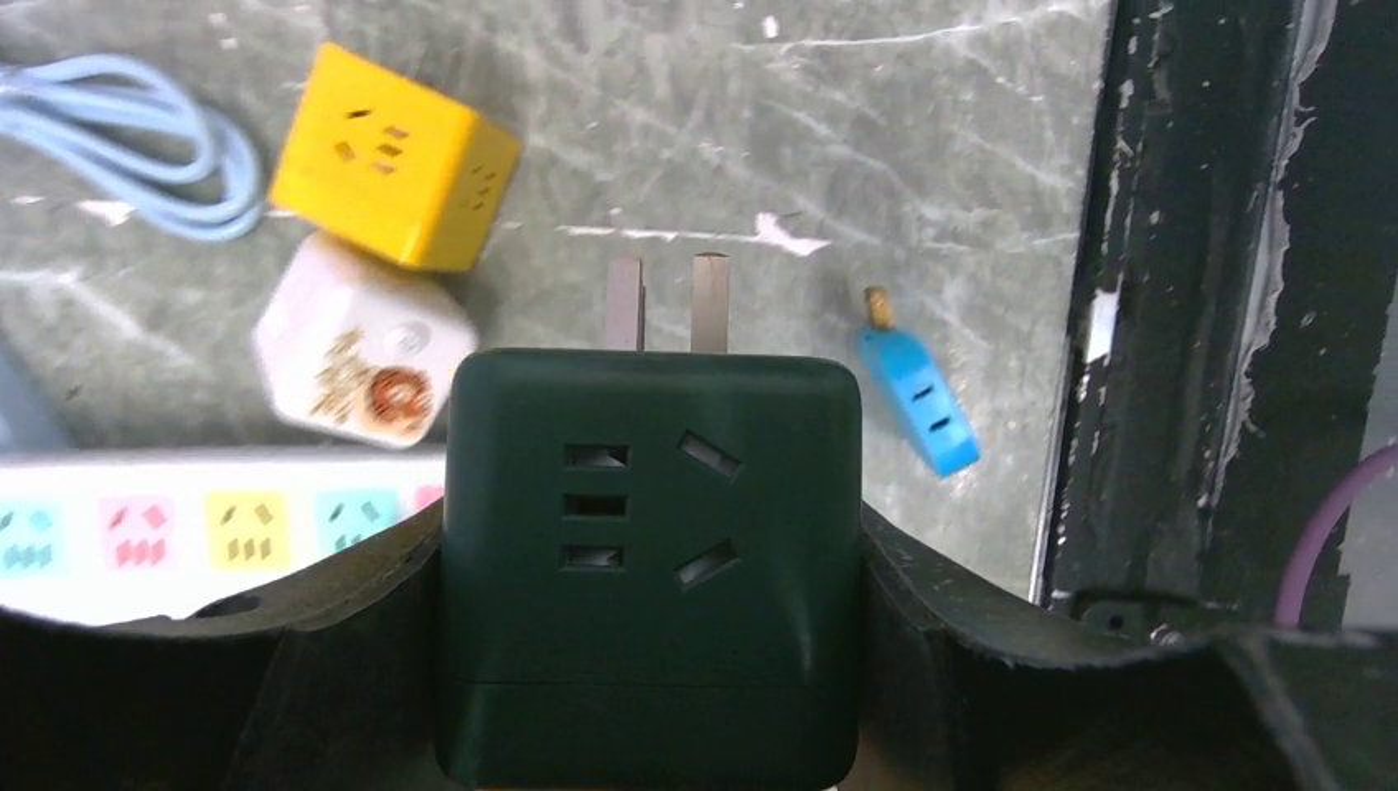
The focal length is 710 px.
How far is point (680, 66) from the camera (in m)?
0.291
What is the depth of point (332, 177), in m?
0.245
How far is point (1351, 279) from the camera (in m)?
0.286
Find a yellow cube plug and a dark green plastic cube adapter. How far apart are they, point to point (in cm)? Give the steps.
Yellow cube plug: pixel (394, 168), depth ≈ 24.4 cm
Dark green plastic cube adapter: pixel (648, 668), depth ≈ 9.0 cm
Difference across the image ≈ 15.0 cm
Depth difference = 24.4 − 9.0 = 15.4 cm
Distance = √(difference across the image² + depth difference²) = √(15.0² + 15.4²) = 21.5 cm
